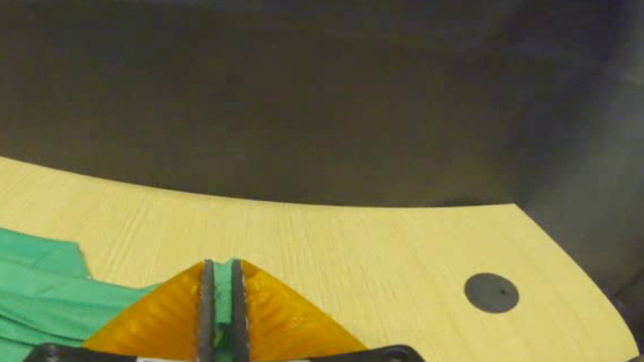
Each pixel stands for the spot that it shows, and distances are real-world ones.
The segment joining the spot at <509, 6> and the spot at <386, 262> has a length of 0.238 metres.
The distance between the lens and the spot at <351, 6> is 0.205 metres.
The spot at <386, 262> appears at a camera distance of 0.283 metres.
